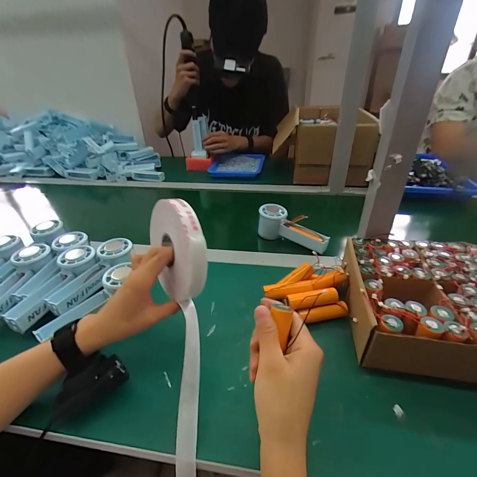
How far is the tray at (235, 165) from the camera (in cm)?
93.3
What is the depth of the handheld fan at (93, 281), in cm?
43.2
